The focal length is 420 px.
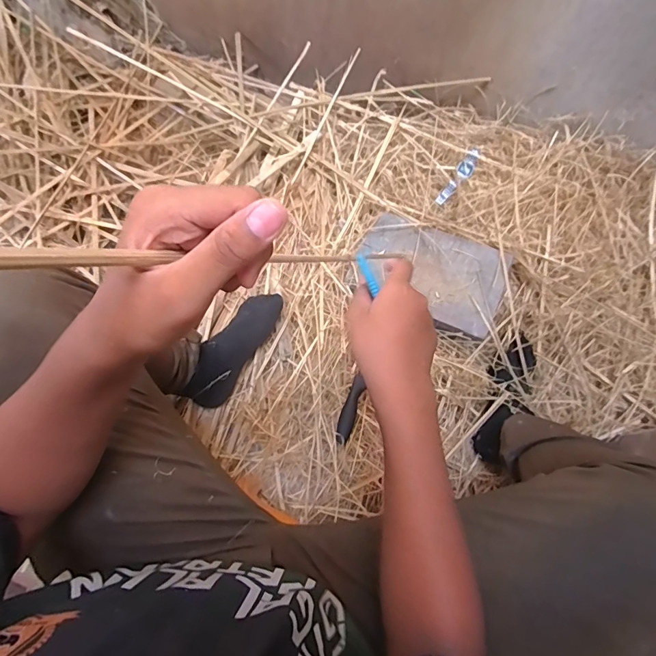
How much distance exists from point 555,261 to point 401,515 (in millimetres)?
673

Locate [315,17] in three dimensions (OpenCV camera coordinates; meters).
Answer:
(-0.028, -0.683, 0.921)

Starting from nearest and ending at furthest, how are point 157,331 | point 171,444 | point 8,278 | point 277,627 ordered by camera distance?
point 157,331 → point 277,627 → point 8,278 → point 171,444

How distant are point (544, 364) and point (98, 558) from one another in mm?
771

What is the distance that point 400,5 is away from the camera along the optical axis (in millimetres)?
834

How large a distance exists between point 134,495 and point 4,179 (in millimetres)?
851

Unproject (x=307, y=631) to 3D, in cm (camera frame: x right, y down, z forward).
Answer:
(-1.6, 22.9, 31.5)

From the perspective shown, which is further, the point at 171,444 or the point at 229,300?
the point at 229,300

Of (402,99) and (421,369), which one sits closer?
(421,369)

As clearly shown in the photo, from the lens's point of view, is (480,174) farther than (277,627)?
Yes

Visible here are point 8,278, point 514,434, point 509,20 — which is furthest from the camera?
point 509,20

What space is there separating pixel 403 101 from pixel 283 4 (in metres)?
0.336

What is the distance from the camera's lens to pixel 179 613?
26.9 cm

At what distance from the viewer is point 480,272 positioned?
767 millimetres

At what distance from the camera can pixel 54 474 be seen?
11.88 inches

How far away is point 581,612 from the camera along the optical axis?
0.347 m

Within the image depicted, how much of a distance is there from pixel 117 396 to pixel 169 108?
3.255 feet

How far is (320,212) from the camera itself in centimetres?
92.8

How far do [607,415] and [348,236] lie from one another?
0.585 metres

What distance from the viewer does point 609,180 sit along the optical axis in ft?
2.878

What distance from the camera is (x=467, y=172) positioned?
0.876 m

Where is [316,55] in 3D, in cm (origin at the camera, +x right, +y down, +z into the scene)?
(-2.8, -64.1, 98.2)

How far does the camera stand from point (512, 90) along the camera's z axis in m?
0.869
